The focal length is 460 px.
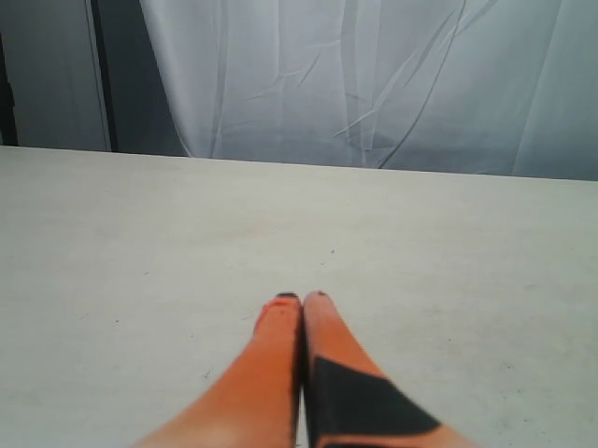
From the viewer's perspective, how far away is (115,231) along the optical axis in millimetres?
508

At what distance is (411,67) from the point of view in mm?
718

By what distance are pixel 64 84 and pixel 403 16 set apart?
0.736 m

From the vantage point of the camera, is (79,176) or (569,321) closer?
(569,321)

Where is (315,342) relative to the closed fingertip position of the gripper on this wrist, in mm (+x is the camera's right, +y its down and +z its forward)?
(2, -4, -28)

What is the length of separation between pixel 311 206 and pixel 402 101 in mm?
270

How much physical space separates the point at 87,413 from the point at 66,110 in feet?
2.898

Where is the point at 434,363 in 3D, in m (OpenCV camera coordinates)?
(0.110, 0.130, 0.374)

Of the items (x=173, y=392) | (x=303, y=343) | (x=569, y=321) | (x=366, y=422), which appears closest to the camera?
(x=366, y=422)

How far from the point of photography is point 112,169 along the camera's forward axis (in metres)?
0.649

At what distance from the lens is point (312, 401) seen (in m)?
0.090

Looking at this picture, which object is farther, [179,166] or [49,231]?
[179,166]

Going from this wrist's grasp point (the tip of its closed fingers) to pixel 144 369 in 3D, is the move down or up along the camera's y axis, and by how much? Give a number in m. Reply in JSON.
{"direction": "down", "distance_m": 0.092}

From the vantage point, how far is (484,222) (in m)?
0.596

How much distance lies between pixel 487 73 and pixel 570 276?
0.358 m

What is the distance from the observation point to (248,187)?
63.6 centimetres

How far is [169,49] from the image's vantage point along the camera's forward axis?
69.4 cm

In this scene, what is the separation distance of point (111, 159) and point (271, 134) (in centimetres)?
24.9

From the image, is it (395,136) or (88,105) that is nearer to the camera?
(395,136)

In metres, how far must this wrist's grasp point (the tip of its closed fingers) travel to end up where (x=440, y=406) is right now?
0.268

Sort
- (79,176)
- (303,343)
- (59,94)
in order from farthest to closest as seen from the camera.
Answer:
(59,94) > (79,176) > (303,343)

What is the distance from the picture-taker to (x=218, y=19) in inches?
26.68

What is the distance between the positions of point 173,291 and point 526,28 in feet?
2.055

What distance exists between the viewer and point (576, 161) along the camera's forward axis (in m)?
0.793

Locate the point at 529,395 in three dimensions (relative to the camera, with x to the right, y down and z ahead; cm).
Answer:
(17.6, 14.6, 35.3)

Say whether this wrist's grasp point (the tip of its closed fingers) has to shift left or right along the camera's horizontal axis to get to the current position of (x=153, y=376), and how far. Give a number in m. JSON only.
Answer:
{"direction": "left", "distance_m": 0.108}

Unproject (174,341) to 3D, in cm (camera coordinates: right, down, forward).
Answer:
(-10.0, 11.1, 37.3)
